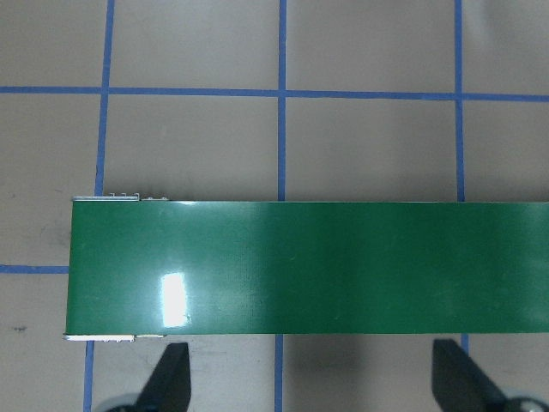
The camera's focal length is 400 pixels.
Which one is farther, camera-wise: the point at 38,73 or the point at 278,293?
the point at 38,73
